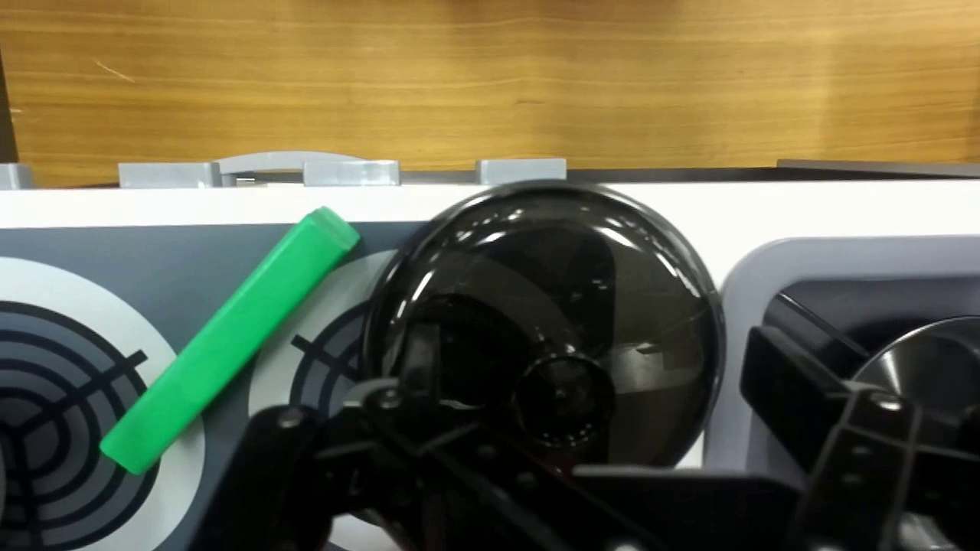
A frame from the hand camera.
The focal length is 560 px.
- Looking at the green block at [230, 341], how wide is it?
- 0.016 metres.
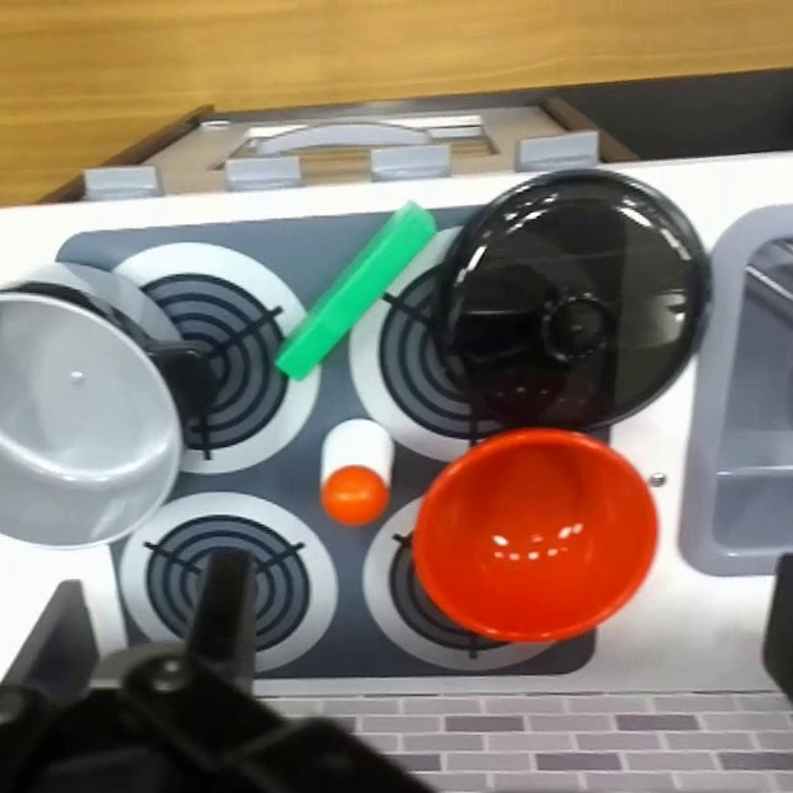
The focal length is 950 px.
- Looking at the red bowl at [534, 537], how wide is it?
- 0.110 metres.
